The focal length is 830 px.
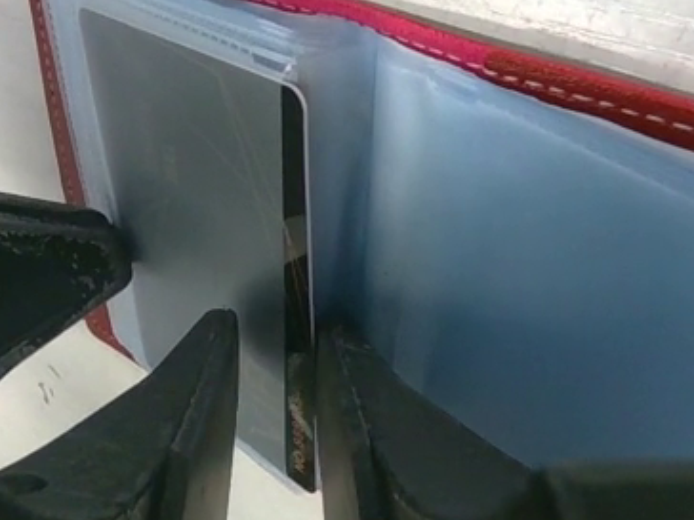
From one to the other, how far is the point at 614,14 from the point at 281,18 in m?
0.048

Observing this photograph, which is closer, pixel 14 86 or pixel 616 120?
pixel 616 120

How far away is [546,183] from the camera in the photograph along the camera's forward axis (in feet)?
0.361

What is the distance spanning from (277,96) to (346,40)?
0.041 feet

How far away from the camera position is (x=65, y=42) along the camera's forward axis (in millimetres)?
151

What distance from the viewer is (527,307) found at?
12.0cm

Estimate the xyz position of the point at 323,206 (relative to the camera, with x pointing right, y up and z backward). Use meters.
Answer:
(-0.004, 0.008, -0.129)

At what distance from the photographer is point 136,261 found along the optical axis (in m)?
0.170

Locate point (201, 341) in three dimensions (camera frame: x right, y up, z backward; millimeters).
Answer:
(-22, -12, -124)

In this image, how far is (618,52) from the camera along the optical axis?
0.101 meters

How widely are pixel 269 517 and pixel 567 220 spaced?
0.404ft

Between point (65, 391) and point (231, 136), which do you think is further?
point (65, 391)

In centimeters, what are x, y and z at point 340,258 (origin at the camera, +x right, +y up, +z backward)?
(-0.1, 0.0, -13.7)

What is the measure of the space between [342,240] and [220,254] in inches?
0.97

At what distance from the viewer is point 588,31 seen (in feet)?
0.334

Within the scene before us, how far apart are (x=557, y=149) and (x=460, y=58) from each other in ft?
0.060

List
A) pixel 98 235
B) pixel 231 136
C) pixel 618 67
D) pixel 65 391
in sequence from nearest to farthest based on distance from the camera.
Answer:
pixel 618 67 → pixel 231 136 → pixel 98 235 → pixel 65 391

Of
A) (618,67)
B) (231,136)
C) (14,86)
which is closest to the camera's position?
(618,67)

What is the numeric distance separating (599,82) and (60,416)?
21.2 centimetres

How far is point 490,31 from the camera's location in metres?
0.110

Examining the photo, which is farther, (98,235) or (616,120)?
(98,235)

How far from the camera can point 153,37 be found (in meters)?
0.132

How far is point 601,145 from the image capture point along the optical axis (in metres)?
0.103
